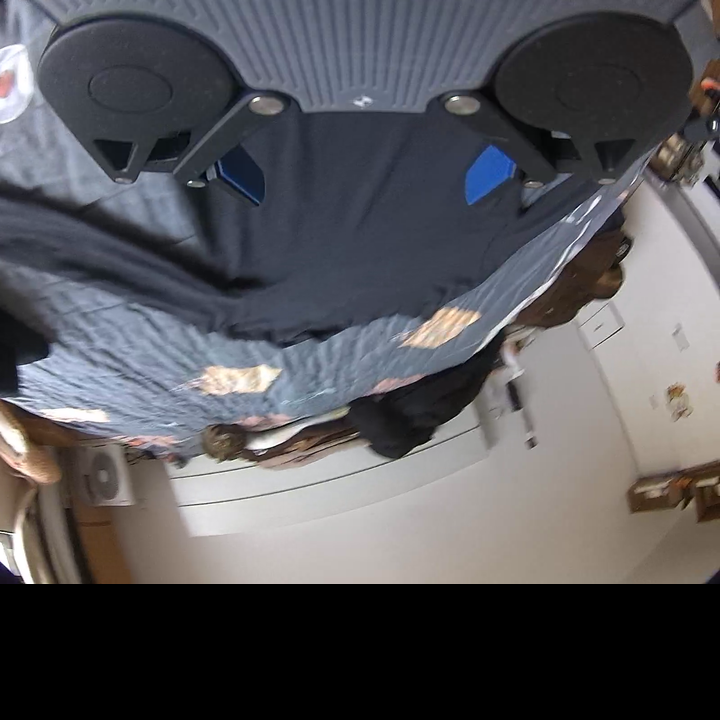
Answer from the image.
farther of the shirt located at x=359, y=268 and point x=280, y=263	The shirt located at x=359, y=268.
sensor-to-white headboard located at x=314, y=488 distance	56.3 in.
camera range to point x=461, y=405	58.3 in.
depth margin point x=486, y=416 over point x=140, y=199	59.1 in.
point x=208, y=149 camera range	2.9 in.
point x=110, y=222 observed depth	10.4 in.
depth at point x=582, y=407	71.4 in.
